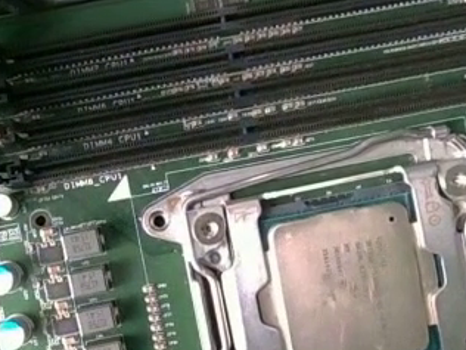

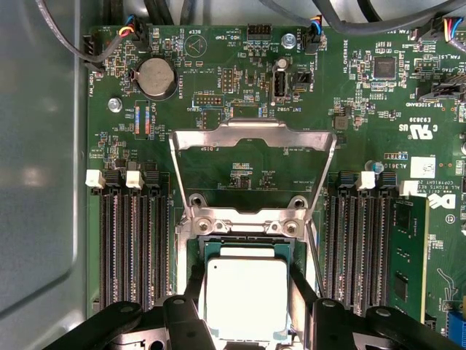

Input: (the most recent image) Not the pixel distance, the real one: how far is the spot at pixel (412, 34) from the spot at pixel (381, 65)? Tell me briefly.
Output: It's about 23 millimeters.
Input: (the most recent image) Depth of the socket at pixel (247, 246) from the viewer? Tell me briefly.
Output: The socket at pixel (247, 246) sits about 153 millimeters away.
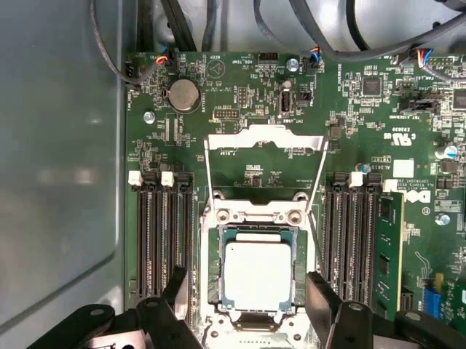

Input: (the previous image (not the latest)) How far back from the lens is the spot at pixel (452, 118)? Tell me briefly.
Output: Roughly 154 millimeters.
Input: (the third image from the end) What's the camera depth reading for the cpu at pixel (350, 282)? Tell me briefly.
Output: Around 160 millimeters.
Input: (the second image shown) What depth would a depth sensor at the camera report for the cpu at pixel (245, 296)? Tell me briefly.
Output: It's roughly 150 millimeters from the lens.
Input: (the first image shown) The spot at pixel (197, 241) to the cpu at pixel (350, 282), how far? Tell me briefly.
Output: It's about 43 millimeters.
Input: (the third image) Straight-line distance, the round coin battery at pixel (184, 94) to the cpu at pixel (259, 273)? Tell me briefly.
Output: Somewhere around 126 millimeters.
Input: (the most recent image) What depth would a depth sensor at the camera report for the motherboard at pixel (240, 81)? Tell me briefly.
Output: It's about 192 millimeters away.
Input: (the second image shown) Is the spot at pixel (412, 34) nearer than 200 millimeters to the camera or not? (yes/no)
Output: Yes
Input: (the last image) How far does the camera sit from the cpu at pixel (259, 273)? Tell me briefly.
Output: It's roughly 187 millimeters from the lens.
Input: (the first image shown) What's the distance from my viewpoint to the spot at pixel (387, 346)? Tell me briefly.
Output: Close to 160 millimeters.
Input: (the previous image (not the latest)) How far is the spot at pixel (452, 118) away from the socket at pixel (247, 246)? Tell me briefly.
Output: I'd say 131 millimeters.
